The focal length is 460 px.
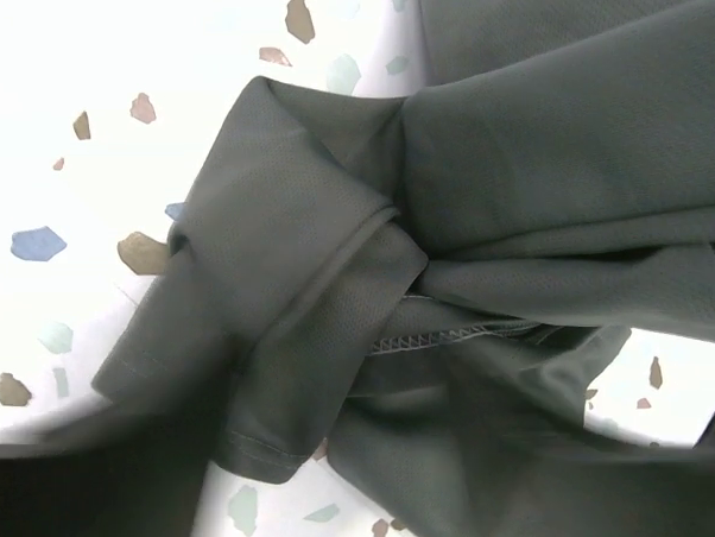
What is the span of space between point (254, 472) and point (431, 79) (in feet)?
0.587

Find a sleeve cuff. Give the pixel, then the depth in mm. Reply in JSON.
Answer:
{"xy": [260, 454], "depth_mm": 157}

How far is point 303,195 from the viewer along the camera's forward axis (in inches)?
5.78

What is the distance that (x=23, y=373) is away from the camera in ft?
0.503

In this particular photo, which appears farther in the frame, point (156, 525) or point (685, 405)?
point (685, 405)

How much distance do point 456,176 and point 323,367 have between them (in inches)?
2.99

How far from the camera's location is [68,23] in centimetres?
15.5

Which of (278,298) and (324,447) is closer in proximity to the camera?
(278,298)

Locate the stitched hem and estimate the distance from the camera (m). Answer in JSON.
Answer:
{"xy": [432, 332], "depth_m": 0.156}

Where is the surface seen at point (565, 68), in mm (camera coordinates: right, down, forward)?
(53, -51, 116)

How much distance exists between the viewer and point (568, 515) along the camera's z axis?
0.053 metres

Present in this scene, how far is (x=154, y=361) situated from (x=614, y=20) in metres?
0.171

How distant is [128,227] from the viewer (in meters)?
0.164

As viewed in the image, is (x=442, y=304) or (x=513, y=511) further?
(x=442, y=304)

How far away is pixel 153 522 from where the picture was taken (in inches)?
2.94

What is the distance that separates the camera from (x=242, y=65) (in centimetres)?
17.7

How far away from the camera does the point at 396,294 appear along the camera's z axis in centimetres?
15.2

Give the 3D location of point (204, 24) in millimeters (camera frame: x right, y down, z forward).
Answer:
(-57, -91, 172)

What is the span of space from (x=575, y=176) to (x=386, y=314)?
0.224 feet
